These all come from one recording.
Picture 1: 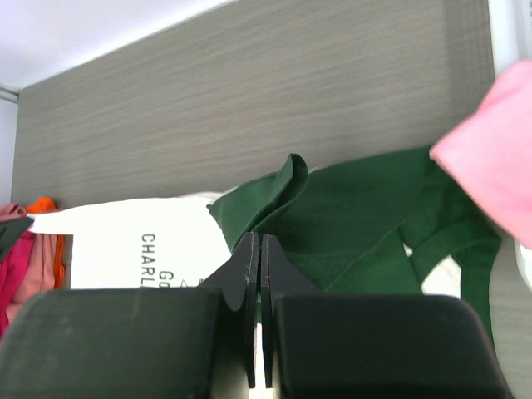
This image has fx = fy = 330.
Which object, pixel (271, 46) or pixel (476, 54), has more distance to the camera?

pixel (271, 46)

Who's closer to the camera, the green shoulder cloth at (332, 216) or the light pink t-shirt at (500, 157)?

the light pink t-shirt

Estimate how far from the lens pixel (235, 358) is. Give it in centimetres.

5.9 centimetres

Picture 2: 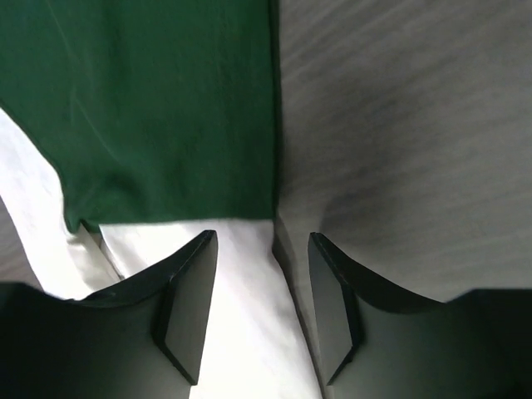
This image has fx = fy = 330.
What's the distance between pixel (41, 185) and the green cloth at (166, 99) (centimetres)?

13.7 centimetres

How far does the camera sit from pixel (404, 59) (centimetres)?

11.5 centimetres

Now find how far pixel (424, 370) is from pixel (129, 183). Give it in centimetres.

17.5 centimetres

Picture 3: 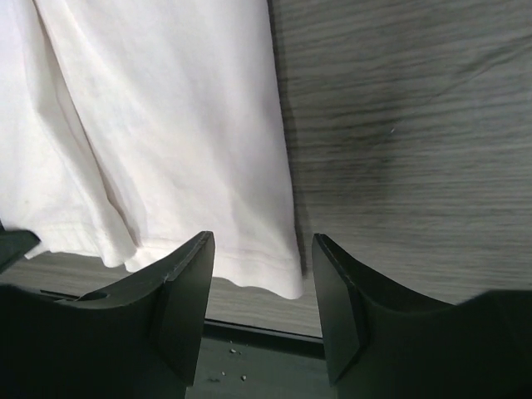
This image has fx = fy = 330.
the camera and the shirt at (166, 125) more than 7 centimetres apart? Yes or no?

yes

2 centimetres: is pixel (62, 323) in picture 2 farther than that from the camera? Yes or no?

yes

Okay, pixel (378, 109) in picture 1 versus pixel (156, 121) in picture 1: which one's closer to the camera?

pixel (378, 109) in picture 1

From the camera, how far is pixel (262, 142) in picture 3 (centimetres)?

14.9 centimetres

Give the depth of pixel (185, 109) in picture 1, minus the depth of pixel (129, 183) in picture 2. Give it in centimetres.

31.8 centimetres

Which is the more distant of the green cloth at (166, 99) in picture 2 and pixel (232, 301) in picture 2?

pixel (232, 301) in picture 2

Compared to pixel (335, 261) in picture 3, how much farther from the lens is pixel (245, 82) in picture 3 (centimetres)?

3.5 centimetres

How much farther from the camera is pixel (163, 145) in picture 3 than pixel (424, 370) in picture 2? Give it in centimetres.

12.1 centimetres

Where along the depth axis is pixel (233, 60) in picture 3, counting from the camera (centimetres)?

13.7 centimetres

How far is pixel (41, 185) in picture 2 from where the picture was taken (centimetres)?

23.1 centimetres

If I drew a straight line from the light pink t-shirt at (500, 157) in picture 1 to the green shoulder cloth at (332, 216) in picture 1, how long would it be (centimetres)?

16.9 centimetres

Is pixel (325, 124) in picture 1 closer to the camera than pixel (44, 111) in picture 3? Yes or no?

no

